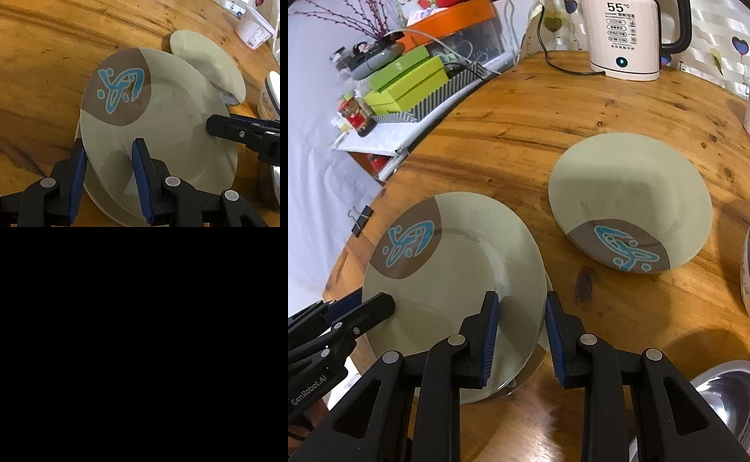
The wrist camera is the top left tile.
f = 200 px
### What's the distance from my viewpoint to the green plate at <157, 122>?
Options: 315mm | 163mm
163mm

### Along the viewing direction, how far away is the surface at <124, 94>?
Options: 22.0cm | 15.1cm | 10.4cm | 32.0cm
15.1cm

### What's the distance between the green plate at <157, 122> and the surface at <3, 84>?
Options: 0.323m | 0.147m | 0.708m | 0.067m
0.147m

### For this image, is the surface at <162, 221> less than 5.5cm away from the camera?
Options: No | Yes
No

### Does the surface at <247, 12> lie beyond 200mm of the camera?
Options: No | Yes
Yes

